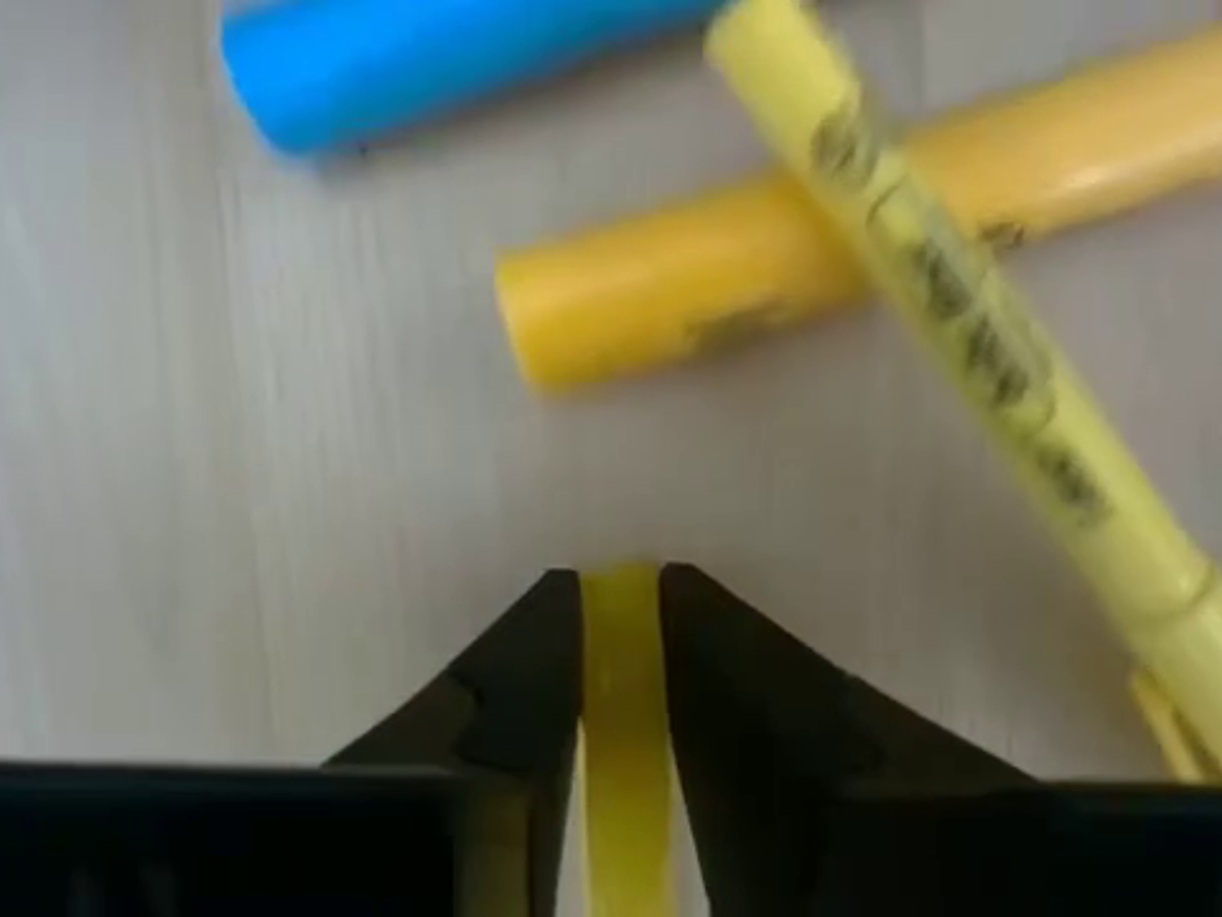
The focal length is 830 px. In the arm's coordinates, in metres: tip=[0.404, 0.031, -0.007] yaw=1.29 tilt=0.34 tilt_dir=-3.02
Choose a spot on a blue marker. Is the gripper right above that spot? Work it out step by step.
Blue marker: at (350, 67)
Spot straight below the gripper: (618, 612)
Offset right in the image ≈ -0.029 m
Offset up in the image ≈ 0.065 m
Image right, in the arm's axes = (cos(yaw), sin(yaw)) = (cos(1.29), sin(1.29)) = (0.277, 0.961)
Image up, in the arm's axes = (-sin(yaw), cos(yaw)) = (-0.961, 0.277)
Move = offset right × image right + offset up × image up = -0.029 × (0.277, 0.961) + 0.065 × (-0.961, 0.277) = (-0.070, -0.010) m
New position = tip + move = (0.404, 0.031) + (-0.070, -0.010) = (0.334, 0.021) m
Distance to move = √((-0.070)² + (-0.010)²) = 0.071 m
Lined up (within 0.02 m)? 0.071 ≥ 0.02, so no
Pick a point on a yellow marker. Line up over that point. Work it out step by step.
Yellow marker: at (1200, 640)
Spot straight below the gripper: (618, 612)
Offset right in the image ≈ 0.061 m
Offset up in the image ≈ 0.002 m
Image right, in the arm's axes = (cos(yaw), sin(yaw)) = (cos(1.29), sin(1.29)) = (0.277, 0.961)
Image up, in the arm's axes = (-sin(yaw), cos(yaw)) = (-0.961, 0.277)
Move = offset right × image right + offset up × image up = 0.061 × (0.277, 0.961) + 0.002 × (-0.961, 0.277) = (0.015, 0.059) m
New position = tip + move = (0.404, 0.031) + (0.015, 0.059) = (0.419, 0.090) m
Distance to move = √(0.015² + 0.059²) = 0.061 m
Lined up already (within 0.02 m)? 0.061 ≥ 0.02, so no
